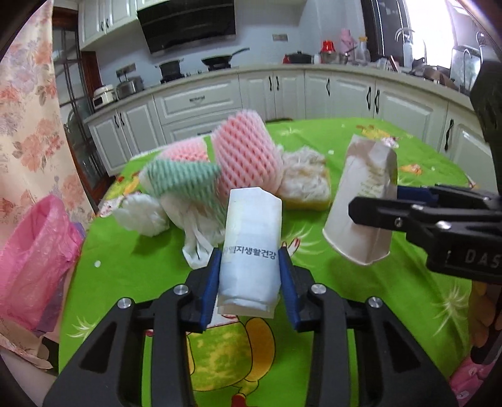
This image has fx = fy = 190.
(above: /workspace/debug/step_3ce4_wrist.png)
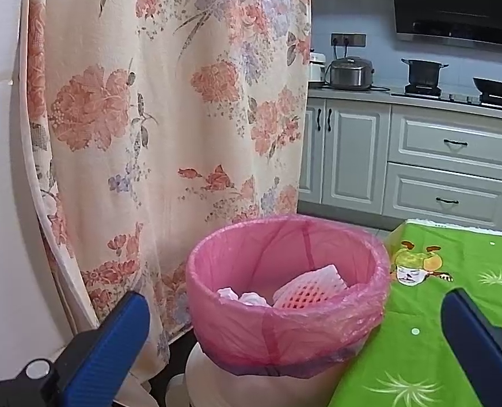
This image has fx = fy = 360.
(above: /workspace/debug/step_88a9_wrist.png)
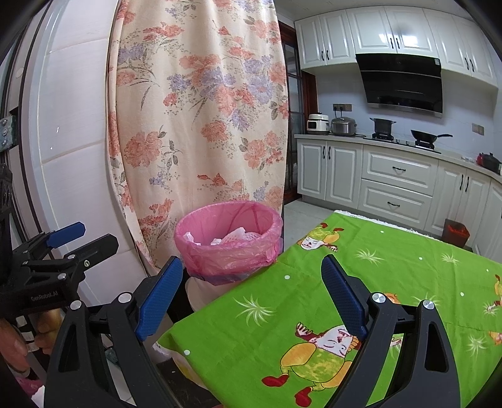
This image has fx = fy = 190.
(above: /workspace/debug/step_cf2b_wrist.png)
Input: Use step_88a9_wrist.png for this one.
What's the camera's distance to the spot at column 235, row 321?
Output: Roughly 33 centimeters
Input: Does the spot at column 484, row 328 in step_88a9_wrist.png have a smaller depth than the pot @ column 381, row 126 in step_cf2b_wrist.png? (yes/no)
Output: Yes
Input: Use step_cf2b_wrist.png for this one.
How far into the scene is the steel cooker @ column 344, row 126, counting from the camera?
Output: Roughly 175 centimeters
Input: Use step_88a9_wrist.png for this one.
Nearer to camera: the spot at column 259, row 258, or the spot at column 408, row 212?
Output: The spot at column 259, row 258
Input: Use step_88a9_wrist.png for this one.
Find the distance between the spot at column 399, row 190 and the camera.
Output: Roughly 186 centimeters
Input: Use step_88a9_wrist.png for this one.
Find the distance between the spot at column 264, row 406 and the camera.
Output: Roughly 39 centimeters
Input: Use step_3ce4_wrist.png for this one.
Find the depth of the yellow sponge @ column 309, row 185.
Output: Roughly 21 centimeters
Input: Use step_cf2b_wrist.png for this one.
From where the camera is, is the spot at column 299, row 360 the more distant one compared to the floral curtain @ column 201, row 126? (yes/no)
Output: No
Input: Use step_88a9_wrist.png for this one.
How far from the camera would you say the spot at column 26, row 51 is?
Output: Roughly 26 centimeters
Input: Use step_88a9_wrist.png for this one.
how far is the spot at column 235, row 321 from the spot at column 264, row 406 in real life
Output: Roughly 15 centimeters
